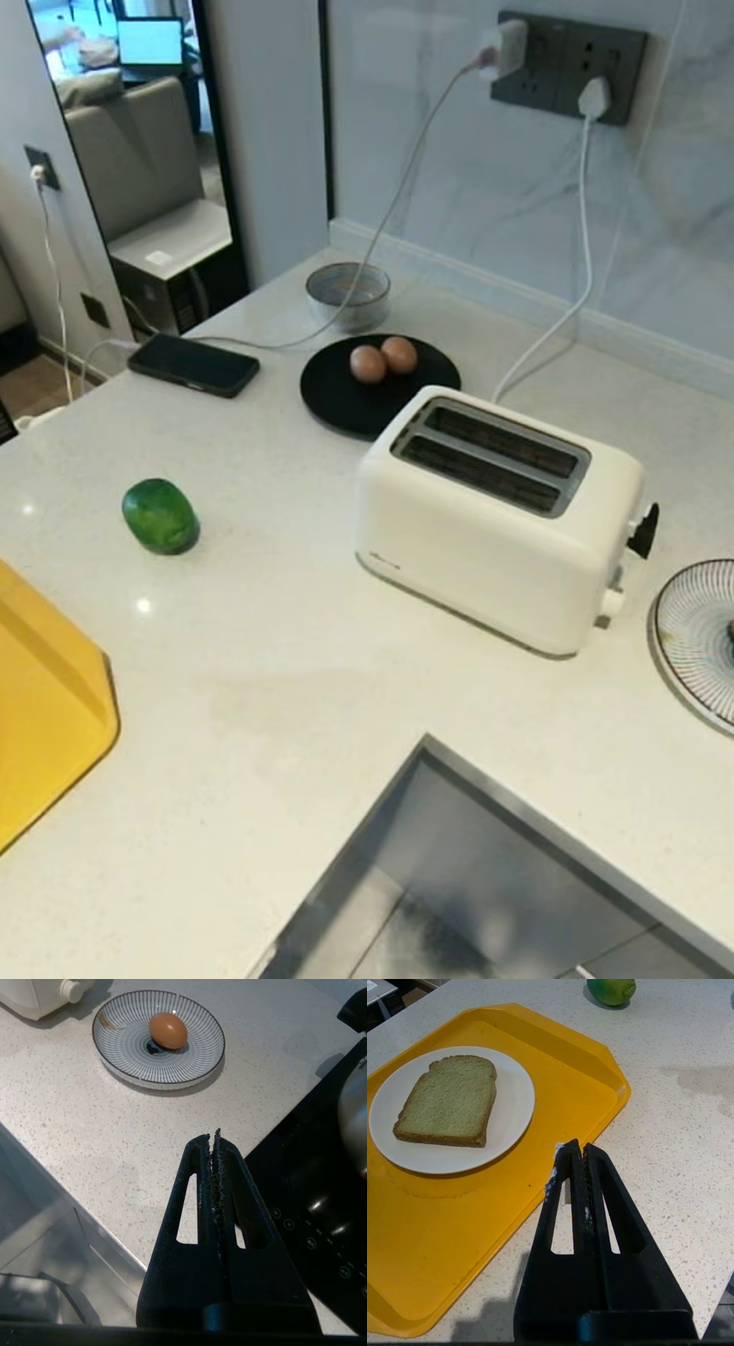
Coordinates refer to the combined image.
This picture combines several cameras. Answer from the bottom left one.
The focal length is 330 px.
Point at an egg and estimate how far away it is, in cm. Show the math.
Position in the image: (168, 1031)
Edge pixels: (153, 1016), (183, 1046)
Size in pixels = √((183 − 153)² + (1046 − 1016)²) = 42 px
Real size ≈ 5.7 cm
Distance = focal length × real size / size in pixels = 330 × 5.7 / 42 = 44.8 cm
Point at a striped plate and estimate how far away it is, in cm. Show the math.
Position in the image: (120, 1050)
Edge pixels: (93, 1040), (224, 1040)
Size in pixels = 224 − 93 = 131 px
Real size ≈ 18.3 cm
Distance = focal length × real size / size in pixels = 330 × 18.3 / 131 = 46.1 cm
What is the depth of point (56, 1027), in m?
0.46
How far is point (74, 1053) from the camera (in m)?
0.45
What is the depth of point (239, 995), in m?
0.56
